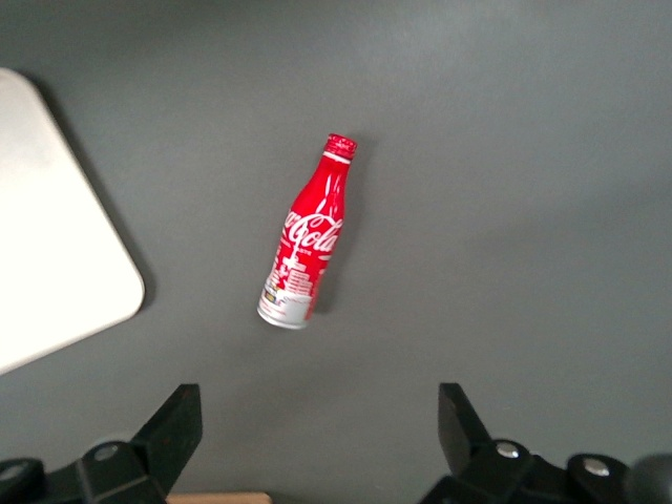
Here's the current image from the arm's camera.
[request] In camera-relative terms, what left/right, up/down and forward/back movement carries the bottle at [305, 236] to the position of the tray at [53, 242]? I need it in m. Count left and down and forward as positive.
[reply] +0.270, +0.003, +0.056
[request] Quick one: the bottle wider than 0.02 meters?
[reply] yes
